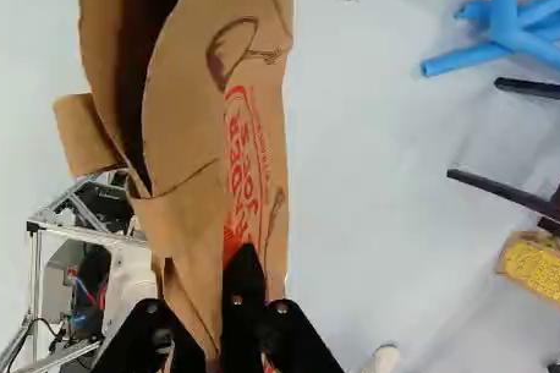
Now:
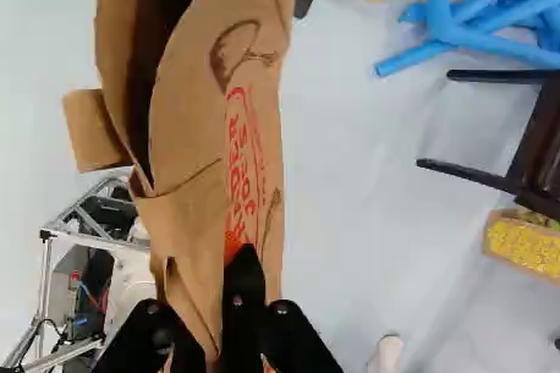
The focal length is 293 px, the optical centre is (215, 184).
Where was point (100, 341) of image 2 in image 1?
[99, 343]
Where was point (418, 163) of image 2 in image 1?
[449, 174]
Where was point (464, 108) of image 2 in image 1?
[505, 120]
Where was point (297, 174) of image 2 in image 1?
[320, 172]
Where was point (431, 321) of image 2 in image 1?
[431, 335]
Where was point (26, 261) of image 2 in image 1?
[19, 233]
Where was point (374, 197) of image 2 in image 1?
[396, 205]
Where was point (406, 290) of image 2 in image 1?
[412, 303]
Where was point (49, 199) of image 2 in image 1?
[49, 171]
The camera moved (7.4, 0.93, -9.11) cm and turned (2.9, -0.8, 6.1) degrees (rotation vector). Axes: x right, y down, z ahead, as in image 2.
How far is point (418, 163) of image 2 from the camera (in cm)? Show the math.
Same point in image 1: (449, 174)
Lens distortion: small
With the camera's turn undone = (449, 174) rotated by (-2.9, 0.8, -6.1) degrees = (454, 164)
Disparity in x = 454 - 418 = 36 px
Pixels from centre = 454 - 215 = 239 px
Depth = (focal length × move right - pixels from centre × move ahead) / disparity = (293 × 7.4 - 239 × (-9.11)) / 36 = (2168.2 - (-2177.29)) / 36 = 4345.49 / 36 = 120.7 cm
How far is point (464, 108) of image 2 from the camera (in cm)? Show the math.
Same point in image 1: (505, 120)
Lens distortion: too large to triangulate
Depth ≈ 117.5 cm
